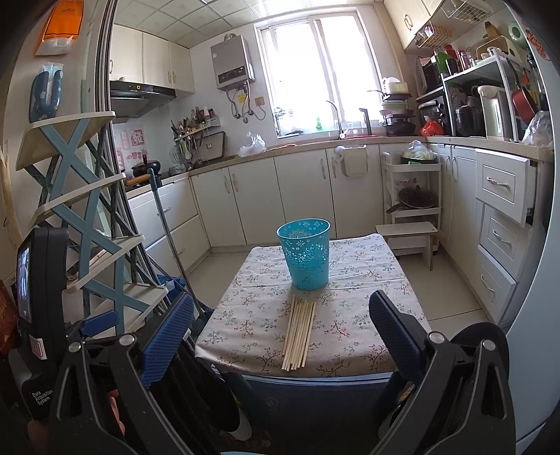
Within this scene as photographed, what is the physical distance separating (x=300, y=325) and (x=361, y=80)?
210.6 centimetres

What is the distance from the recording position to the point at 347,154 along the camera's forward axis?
1.22 meters

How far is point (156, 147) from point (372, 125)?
84.56 inches

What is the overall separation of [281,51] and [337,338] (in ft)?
7.73

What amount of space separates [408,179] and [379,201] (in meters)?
0.27

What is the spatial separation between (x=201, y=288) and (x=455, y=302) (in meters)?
1.60

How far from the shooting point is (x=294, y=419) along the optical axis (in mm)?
535

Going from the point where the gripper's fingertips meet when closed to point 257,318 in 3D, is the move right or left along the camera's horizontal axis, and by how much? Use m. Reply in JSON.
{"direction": "left", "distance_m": 0.059}

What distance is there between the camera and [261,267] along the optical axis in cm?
70.7

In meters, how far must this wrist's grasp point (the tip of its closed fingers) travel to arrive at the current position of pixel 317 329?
0.34

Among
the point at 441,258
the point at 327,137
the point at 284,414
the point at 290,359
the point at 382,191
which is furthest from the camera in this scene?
the point at 327,137

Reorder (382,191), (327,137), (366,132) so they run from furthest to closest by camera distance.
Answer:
(327,137) → (366,132) → (382,191)

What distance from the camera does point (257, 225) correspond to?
1725 mm

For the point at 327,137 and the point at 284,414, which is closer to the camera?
the point at 284,414

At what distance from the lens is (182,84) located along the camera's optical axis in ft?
5.35

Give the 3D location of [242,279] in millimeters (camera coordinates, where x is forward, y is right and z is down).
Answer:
(660, -123, 139)

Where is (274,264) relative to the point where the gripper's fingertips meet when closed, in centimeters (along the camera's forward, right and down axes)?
(58.6, -2.3, 6.4)

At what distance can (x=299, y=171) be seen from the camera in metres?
1.47

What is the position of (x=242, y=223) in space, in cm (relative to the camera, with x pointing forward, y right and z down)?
(174.3, -31.5, -9.1)

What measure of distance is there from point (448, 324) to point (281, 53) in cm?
250.7

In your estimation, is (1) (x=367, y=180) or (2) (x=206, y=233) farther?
(2) (x=206, y=233)

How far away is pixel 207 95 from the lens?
1.82 meters

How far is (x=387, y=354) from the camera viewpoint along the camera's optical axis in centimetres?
31.2

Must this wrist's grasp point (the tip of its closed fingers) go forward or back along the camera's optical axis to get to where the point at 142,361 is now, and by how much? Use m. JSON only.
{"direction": "back", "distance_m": 0.069}

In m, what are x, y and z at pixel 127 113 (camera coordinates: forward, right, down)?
(1.338, -1.385, -1.090)

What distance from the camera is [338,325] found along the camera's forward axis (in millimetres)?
415

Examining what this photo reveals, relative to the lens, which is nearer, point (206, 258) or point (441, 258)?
point (441, 258)
